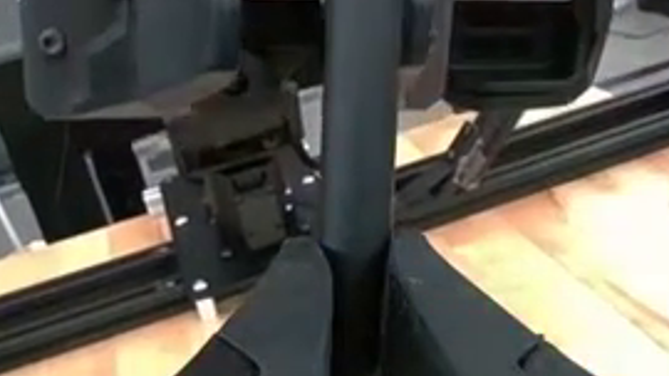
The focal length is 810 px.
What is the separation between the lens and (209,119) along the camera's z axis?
1.656 ft

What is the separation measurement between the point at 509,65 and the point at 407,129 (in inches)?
19.89

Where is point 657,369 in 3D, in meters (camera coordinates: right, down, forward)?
(0.161, 0.091, 0.421)

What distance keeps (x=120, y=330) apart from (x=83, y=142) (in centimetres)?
37.7

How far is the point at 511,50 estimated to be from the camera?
8.42 inches

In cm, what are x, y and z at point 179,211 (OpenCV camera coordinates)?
(-12.4, 1.8, 63.1)

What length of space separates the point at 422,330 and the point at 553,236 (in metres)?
0.491

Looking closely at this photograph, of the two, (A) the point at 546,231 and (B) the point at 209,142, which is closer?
(B) the point at 209,142

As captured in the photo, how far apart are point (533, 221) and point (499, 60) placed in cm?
37.4

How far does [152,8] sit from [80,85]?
4.1cm

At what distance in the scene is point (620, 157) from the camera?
62.1 cm

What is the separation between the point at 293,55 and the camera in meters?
0.203

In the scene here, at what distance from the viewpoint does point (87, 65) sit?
0.539 ft

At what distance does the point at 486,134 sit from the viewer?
1.881 feet

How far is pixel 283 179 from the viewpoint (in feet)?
1.800

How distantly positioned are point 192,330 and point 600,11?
1.275 feet

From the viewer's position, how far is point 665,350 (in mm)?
432

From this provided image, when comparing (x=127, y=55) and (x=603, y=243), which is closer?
(x=127, y=55)

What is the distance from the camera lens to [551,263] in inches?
20.49

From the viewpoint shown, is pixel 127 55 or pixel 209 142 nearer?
pixel 127 55

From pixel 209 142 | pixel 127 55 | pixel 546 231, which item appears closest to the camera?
pixel 127 55

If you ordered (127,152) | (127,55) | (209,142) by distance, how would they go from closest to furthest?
(127,55) → (209,142) → (127,152)

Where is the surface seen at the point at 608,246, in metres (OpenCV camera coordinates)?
(0.172, 0.036, 0.525)
